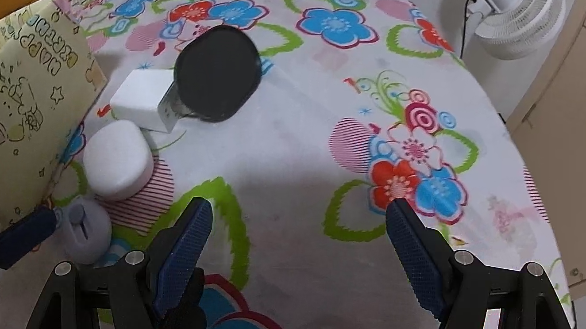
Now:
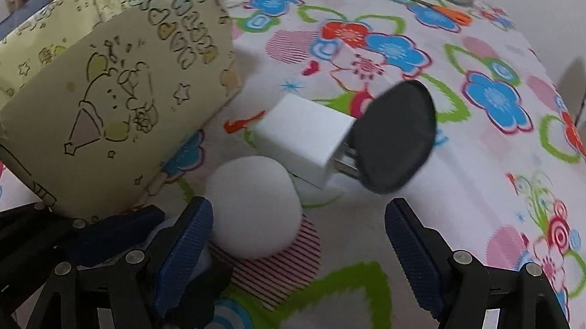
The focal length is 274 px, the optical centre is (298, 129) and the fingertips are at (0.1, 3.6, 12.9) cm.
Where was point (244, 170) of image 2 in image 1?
[104, 135]
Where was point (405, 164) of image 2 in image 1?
[231, 94]
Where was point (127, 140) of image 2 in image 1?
[24, 138]
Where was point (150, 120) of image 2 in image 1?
[37, 120]
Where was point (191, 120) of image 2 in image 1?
[70, 115]
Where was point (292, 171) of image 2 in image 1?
[145, 127]
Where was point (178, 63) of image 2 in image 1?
[48, 72]
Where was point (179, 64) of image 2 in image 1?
[49, 72]
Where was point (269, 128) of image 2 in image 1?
[117, 98]
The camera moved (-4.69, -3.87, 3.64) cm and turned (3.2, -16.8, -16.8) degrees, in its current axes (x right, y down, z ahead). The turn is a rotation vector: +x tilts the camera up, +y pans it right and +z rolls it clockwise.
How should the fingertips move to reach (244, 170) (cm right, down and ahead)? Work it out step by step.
Same point in image 1: (104, 135)
Lens distortion: too large to triangulate
Depth by eye ≈ 13.8 cm
Right of the camera = (x - centre x) × depth / focal length = (244 - 298) × 13.8 / 274 = -2.7 cm
Down from the camera = (y - centre y) × depth / focal length = (170 - 129) × 13.8 / 274 = 2.1 cm
Offset = (right, down, depth) - fingertips = (-2.7, 2.1, 13.8) - (0.1, 3.6, 12.9) = (-2.8, -1.5, 0.9) cm
Would the fingertips close on that exact spot? maybe
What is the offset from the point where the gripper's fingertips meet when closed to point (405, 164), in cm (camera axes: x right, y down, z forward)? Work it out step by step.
Same point in image 1: (231, 94)
Lens distortion: too large to triangulate
Depth by eye ≈ 14.9 cm
Right of the camera ≈ 6.2 cm
Down from the camera ≈ 2.0 cm
Offset = (right, down, depth) - fingertips = (6.2, 2.0, 14.9) - (0.1, 3.6, 12.9) = (6.1, -1.6, 2.0) cm
Would the fingertips close on that exact spot? no
